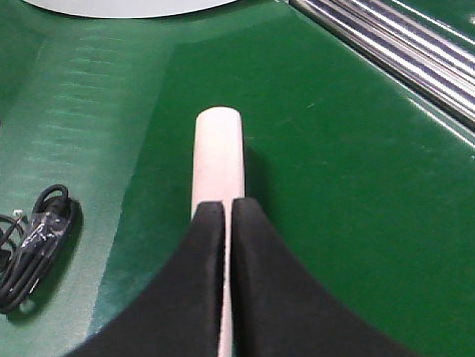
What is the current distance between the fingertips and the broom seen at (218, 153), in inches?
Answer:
10.1
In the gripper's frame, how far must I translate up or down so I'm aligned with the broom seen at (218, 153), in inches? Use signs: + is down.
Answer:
3.7
